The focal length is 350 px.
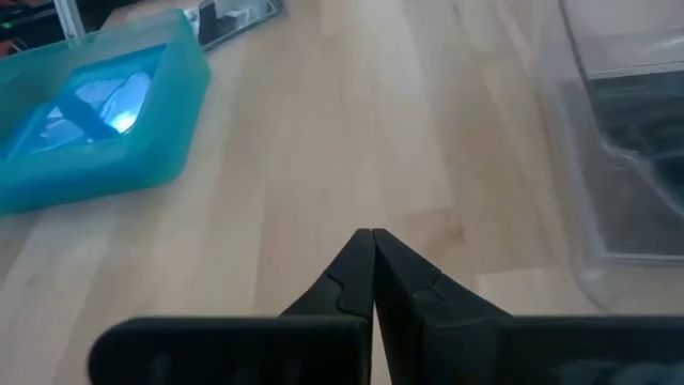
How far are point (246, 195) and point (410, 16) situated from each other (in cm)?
25.0

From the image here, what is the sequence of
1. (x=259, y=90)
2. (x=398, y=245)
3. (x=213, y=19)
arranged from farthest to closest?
(x=213, y=19) > (x=259, y=90) > (x=398, y=245)

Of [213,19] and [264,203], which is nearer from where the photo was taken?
[264,203]

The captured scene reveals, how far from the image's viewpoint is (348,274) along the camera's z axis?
7.2 centimetres

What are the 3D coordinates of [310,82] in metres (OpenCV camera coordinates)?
(-0.029, -0.105, 0.336)

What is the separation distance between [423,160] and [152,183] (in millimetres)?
227

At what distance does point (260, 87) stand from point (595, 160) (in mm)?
291

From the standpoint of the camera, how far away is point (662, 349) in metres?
0.03

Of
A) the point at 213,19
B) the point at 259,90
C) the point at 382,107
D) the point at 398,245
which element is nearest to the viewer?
the point at 398,245

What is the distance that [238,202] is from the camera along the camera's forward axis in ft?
0.89

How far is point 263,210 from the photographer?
0.26 m

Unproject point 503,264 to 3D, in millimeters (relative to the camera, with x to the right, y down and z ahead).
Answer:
(93, 42, 196)

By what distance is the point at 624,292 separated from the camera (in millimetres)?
174

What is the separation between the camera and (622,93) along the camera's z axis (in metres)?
0.24

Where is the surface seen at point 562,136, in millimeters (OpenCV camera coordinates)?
(152, -38, 234)

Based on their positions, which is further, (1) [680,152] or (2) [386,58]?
(2) [386,58]

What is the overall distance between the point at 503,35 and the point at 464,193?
17.2 cm

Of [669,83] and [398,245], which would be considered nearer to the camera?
[398,245]

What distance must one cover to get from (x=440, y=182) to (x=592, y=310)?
10.9 centimetres

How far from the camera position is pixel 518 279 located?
0.19 meters

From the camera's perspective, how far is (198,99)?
34.8 cm

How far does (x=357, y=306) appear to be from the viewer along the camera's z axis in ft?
0.20

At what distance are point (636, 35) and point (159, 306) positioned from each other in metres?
0.41
